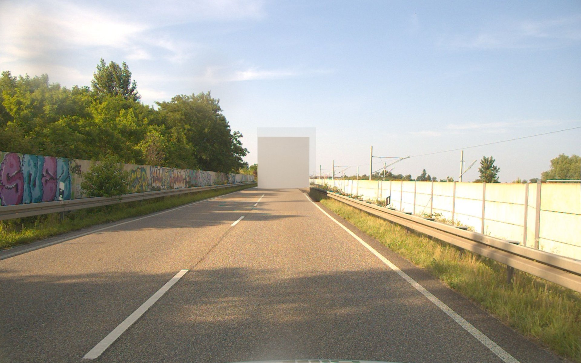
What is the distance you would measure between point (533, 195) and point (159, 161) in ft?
80.6

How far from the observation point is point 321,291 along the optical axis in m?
6.80

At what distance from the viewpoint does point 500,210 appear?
2652 centimetres

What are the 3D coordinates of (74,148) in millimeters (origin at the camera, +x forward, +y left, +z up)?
(20824, 9387, 1199)

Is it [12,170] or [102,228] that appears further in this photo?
[12,170]

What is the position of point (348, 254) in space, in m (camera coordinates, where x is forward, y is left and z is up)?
(10.10, -1.10, -1.50)

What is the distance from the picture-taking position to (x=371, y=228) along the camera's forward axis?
14.4 meters

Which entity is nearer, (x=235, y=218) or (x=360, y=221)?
(x=360, y=221)

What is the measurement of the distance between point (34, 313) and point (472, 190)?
28.7m

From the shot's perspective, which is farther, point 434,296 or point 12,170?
point 12,170

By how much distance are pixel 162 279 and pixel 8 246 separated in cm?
488

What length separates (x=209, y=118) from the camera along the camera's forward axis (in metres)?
62.8

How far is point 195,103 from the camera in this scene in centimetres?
5973

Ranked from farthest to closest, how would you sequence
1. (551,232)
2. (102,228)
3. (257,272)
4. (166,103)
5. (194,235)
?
(166,103) → (551,232) → (102,228) → (194,235) → (257,272)

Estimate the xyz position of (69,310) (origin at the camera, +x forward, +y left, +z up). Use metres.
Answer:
(5.63, 2.60, -1.45)

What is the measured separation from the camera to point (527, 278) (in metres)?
7.06

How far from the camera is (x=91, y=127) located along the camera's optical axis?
21.4 metres

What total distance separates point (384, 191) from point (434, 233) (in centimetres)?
4768

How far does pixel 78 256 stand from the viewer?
9402mm

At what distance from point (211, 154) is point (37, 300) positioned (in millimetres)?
55349

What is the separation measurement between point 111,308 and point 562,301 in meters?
5.29

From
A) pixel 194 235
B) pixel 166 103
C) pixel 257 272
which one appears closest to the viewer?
pixel 257 272

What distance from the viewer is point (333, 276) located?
25.3ft
